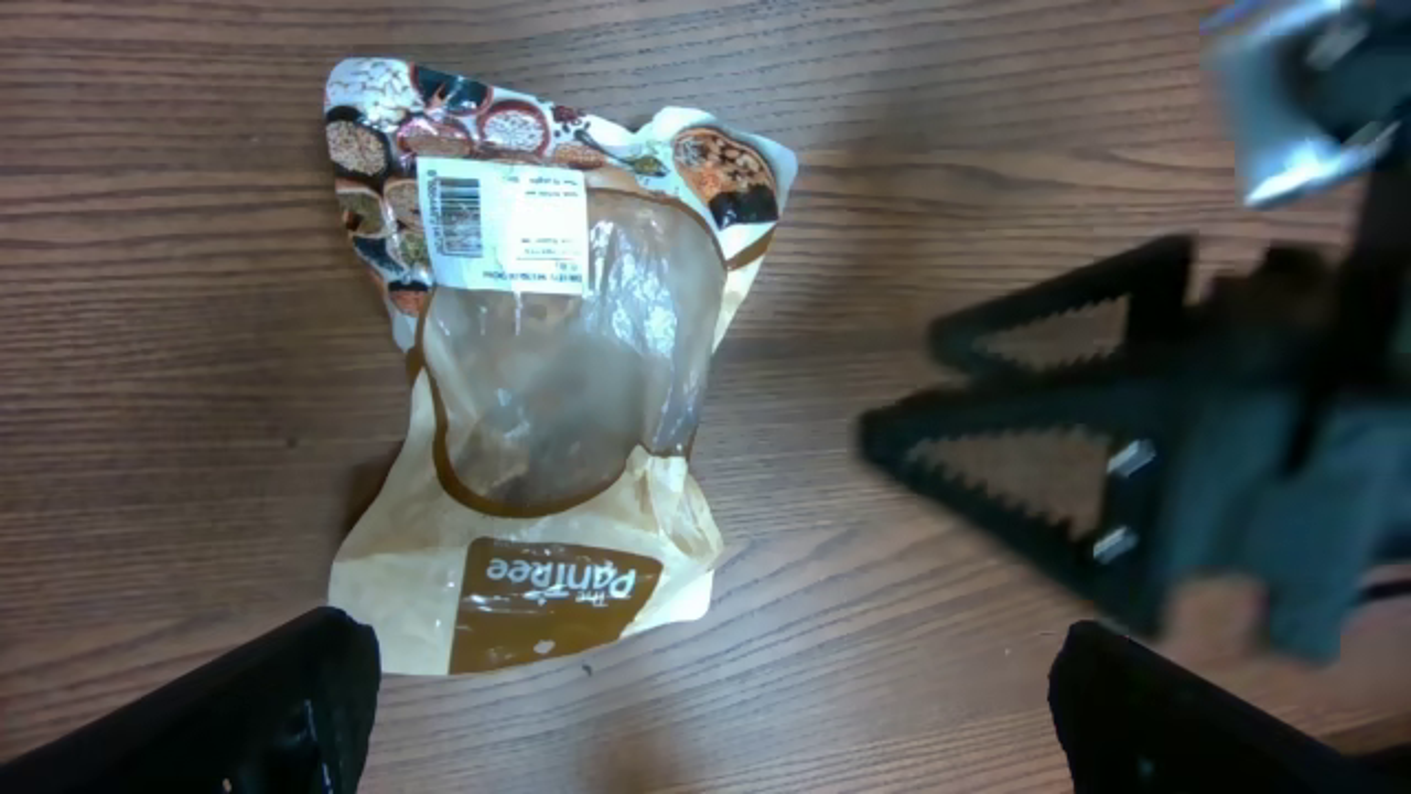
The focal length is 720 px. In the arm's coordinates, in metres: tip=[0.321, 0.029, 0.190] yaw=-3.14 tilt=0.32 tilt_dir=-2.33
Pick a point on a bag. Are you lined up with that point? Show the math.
Bag: at (552, 442)
Where the gripper would land: (604, 396)
Offset right in the image ≈ -0.018 m
Offset up in the image ≈ -0.017 m
Image right, in the arm's axes = (cos(yaw), sin(yaw)) = (cos(-3.14), sin(-3.14)) = (-1.000, -0.002)
Image up, in the arm's axes = (-sin(yaw), cos(yaw)) = (0.002, -1.000)
Move = offset right × image right + offset up × image up = -0.018 × (-1.000, -0.002) + (-0.017) × (0.002, -1.000) = (0.018, 0.017) m
New position = tip + move = (0.321, 0.029) + (0.018, 0.017) = (0.339, 0.046) m
Length of the move = √(0.018² + 0.017²) = 0.025 m
Lined up (within 0.02 m)? 0.025 ≥ 0.02, so no
